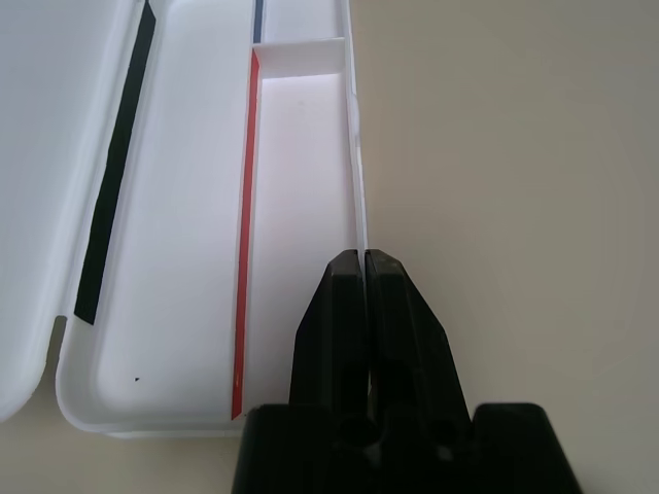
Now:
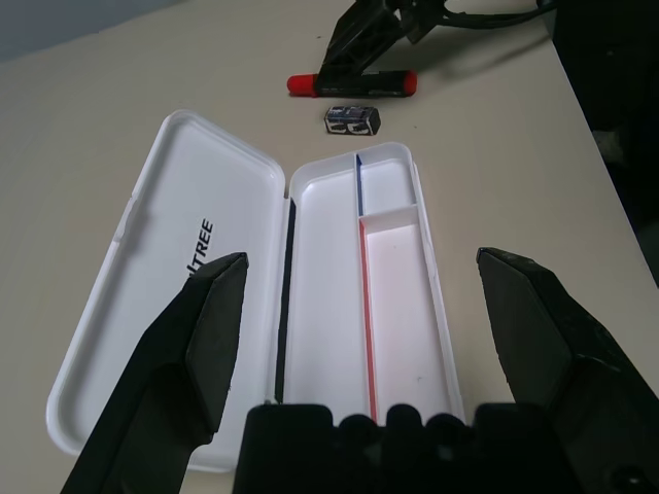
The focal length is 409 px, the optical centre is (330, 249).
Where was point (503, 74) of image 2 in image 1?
out of view
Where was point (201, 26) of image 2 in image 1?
out of view
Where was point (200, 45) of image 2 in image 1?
out of view
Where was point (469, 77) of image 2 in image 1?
out of view
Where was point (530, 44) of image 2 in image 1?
out of view
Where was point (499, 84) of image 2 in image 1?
out of view
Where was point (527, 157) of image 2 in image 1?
out of view
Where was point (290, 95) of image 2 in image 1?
out of view
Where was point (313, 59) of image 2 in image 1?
out of view
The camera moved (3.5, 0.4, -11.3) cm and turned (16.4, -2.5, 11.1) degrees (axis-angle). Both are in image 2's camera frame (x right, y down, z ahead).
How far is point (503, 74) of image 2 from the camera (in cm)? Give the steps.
In image 1: out of view, so can't triangulate
Estimated depth ≈ 31.4 cm
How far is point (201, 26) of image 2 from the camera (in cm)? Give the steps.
In image 1: out of view, so can't triangulate
Estimated depth ≈ 59.0 cm
